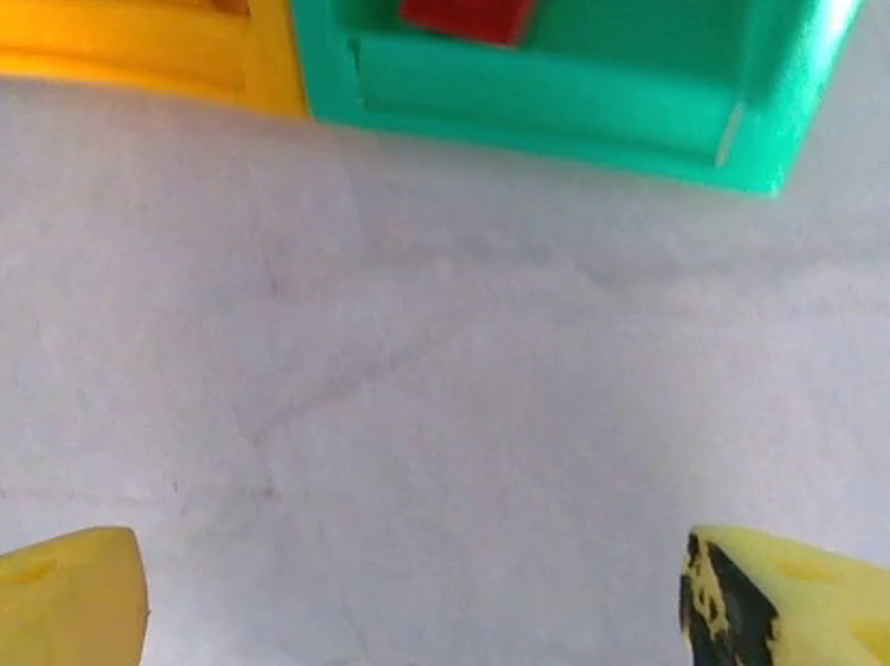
Q1. which direction should the robot hand go, and how much, to face the yellow bin located at x=88, y=39 straight on
a) left 3.5 inches and up 0.9 inches
b) right 3.5 inches and up 0.9 inches
c) right 3.5 inches and down 0.9 inches
d) left 3.5 inches and down 0.9 inches
A1. a

Q2. What lateral correction lines the TCP up with the green bin located at x=579, y=103?
a) left 1.6 inches
b) right 1.6 inches
A2. b

Q3. Is the gripper going to be short of the green bin located at x=579, y=103 even after moving 4 inches in the direction it points?
a) No
b) Yes
A3. b

